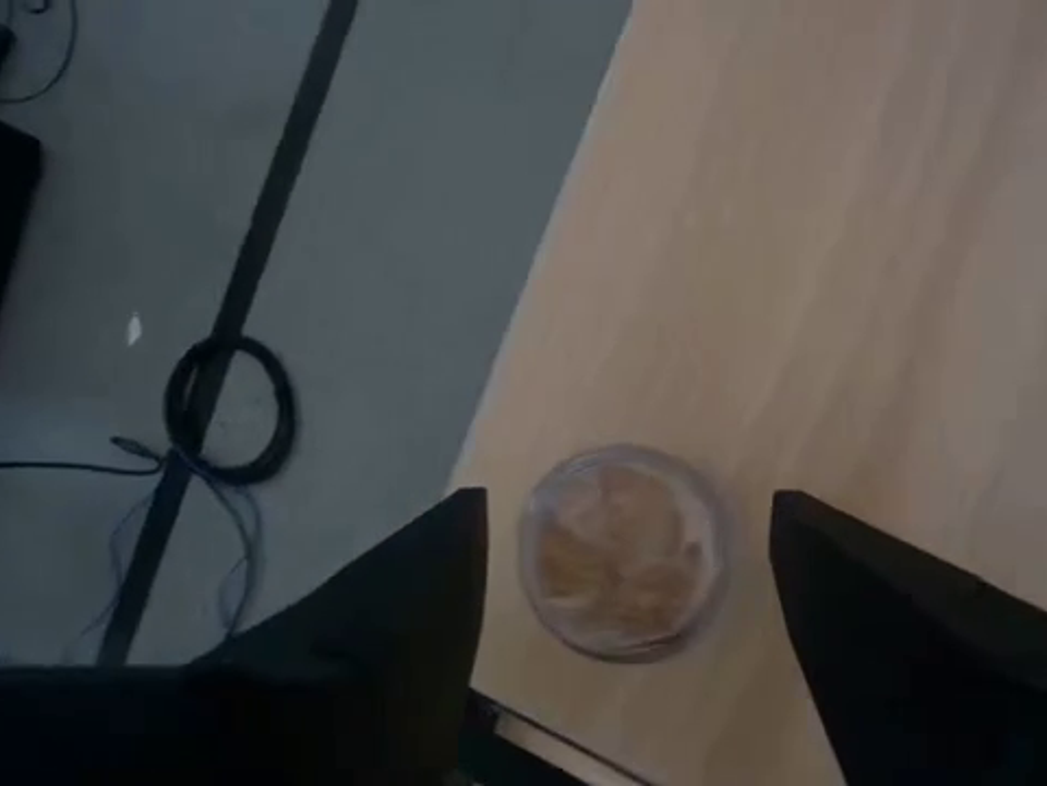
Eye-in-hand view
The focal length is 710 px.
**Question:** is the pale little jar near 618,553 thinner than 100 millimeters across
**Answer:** Yes

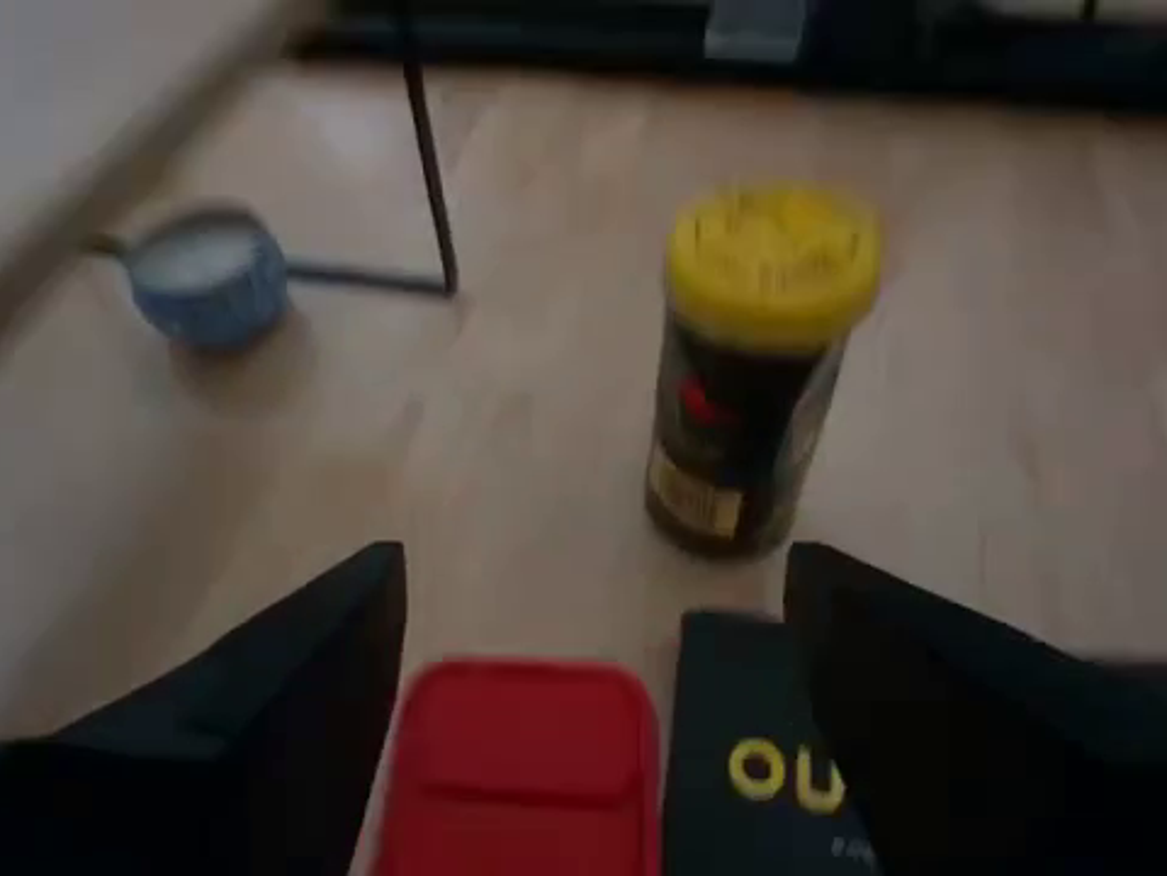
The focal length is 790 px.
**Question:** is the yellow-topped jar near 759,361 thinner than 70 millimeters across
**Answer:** Yes

